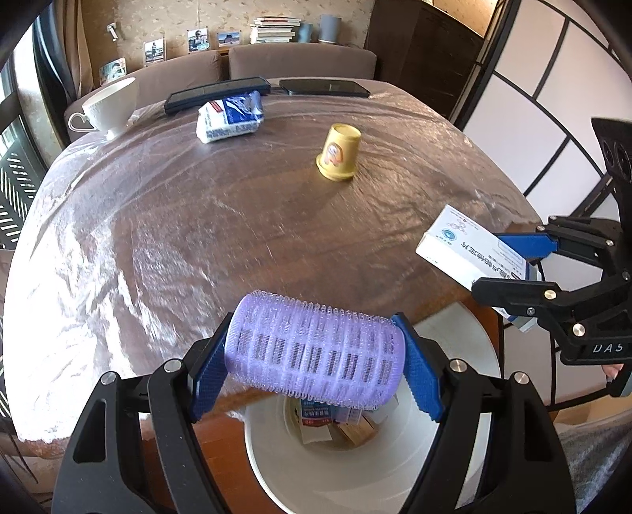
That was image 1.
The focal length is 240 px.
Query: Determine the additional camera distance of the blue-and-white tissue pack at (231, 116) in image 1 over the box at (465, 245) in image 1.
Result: 3.3in
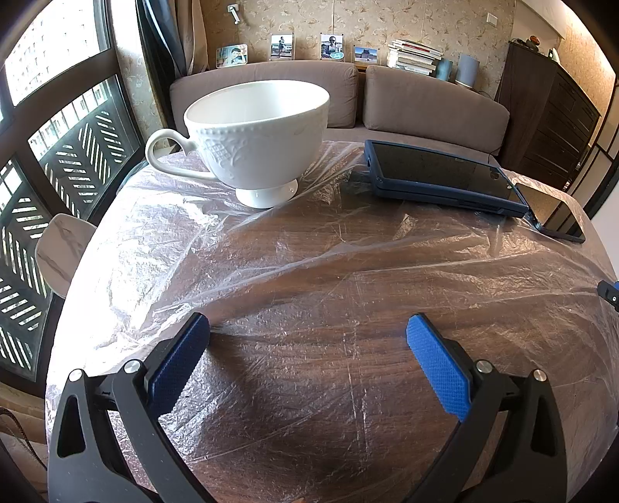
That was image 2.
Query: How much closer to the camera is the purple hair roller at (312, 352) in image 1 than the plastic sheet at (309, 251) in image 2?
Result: 2.1in
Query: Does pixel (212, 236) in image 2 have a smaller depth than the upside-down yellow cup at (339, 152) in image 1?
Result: yes
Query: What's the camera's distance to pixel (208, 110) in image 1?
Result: 8.0in
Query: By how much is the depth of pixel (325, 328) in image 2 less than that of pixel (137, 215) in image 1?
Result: 1.8in
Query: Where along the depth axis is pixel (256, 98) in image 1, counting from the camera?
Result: 8.4in
